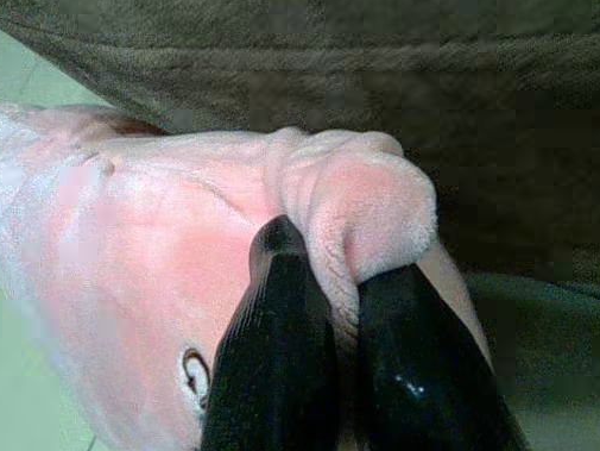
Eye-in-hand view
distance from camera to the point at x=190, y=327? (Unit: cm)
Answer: 11.7 cm
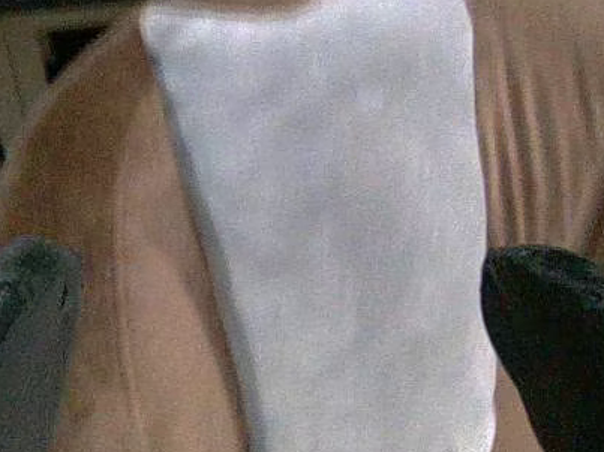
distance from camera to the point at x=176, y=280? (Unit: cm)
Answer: 37.3 cm
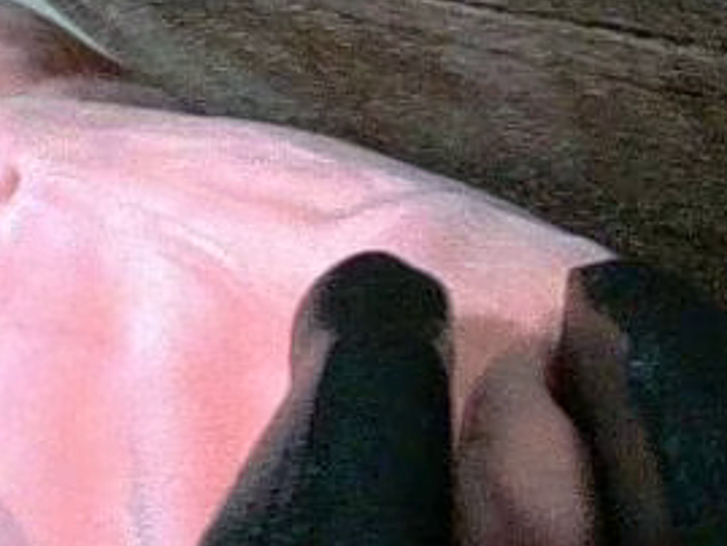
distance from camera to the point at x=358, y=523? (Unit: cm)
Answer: 6.3 cm
